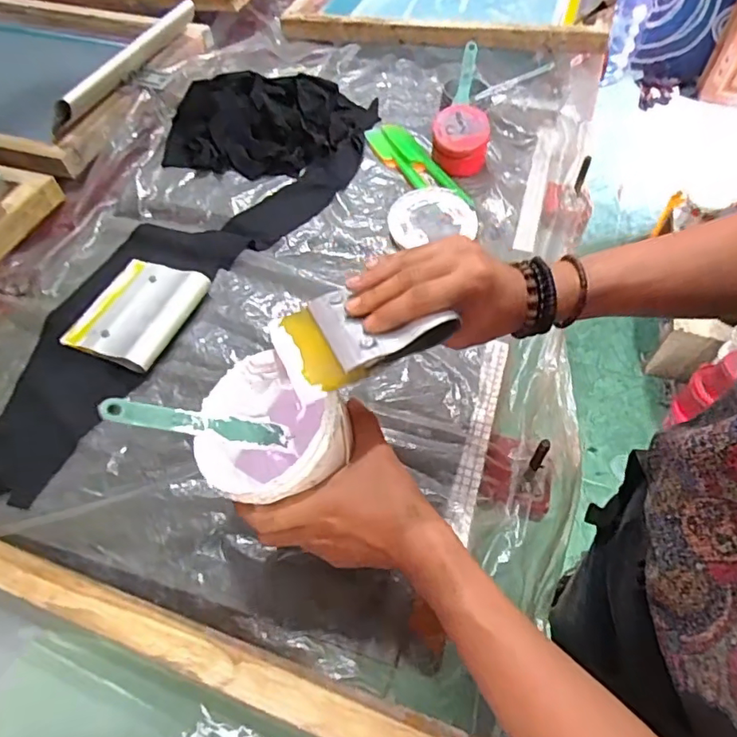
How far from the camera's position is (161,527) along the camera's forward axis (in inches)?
21.45

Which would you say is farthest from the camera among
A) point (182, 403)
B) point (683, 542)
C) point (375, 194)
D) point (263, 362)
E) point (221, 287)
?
point (375, 194)

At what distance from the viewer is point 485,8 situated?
1.174m

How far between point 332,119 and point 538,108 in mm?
397

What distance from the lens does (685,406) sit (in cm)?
149.2

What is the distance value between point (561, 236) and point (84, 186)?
2.605 feet

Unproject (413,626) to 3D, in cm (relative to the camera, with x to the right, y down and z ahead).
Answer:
(4.2, 23.7, 48.2)

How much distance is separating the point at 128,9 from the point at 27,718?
4.336 feet

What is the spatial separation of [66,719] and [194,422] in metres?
0.238

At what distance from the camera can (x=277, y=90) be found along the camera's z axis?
3.080 ft

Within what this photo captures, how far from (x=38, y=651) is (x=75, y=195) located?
0.702m

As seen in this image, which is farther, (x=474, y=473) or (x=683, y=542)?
(x=474, y=473)

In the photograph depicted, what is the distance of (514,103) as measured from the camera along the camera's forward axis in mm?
988

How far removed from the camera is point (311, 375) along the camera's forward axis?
0.369 metres

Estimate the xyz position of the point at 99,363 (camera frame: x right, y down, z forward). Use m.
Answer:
(-0.333, -0.006, 0.663)

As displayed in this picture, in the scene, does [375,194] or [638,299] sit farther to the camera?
[375,194]

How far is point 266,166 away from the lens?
880mm

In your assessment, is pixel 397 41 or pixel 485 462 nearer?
pixel 485 462

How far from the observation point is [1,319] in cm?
74.1

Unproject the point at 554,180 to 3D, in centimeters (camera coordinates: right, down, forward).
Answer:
(32.6, -32.8, 89.2)

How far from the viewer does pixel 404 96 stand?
101.7 cm

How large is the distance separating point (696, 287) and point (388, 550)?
12.36 inches

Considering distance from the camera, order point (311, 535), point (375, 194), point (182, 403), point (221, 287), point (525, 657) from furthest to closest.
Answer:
point (375, 194)
point (221, 287)
point (182, 403)
point (311, 535)
point (525, 657)
